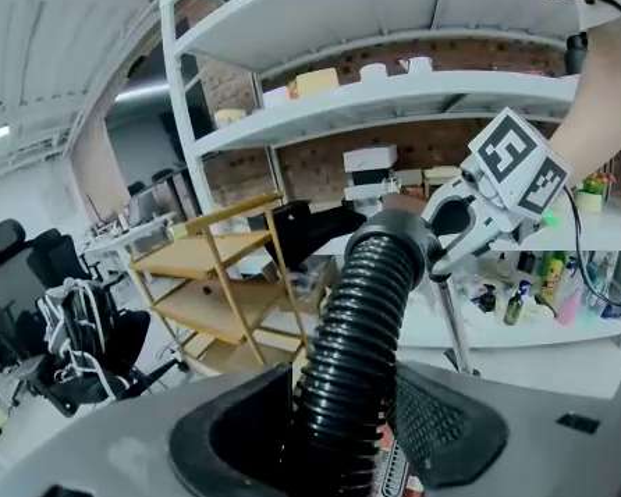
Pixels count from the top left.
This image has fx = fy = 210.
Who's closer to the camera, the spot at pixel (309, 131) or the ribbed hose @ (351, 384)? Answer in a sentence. The spot at pixel (309, 131) and the ribbed hose @ (351, 384) differ in depth, and the closer of them is the ribbed hose @ (351, 384).
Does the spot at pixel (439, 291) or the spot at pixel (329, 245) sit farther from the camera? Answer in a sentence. Of the spot at pixel (439, 291) and the spot at pixel (329, 245), the more remote from the camera is the spot at pixel (329, 245).
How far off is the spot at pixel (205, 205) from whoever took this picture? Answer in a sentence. The z-distance from the camera to the spot at pixel (205, 205) is 807 mm.
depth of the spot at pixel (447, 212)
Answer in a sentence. The camera sees the spot at pixel (447, 212) at a depth of 240 mm.
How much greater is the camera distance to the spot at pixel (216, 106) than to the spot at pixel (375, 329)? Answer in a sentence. Depth-wise, the spot at pixel (216, 106) exceeds the spot at pixel (375, 329) by 1182 mm.
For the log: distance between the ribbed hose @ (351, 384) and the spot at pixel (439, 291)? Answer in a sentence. Taking depth into account, the ribbed hose @ (351, 384) and the spot at pixel (439, 291) are 191 mm apart.
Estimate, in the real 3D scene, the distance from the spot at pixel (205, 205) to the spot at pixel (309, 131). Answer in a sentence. The Euclidean distance from the spot at pixel (205, 205) to the spot at pixel (309, 131) measures 601 mm.
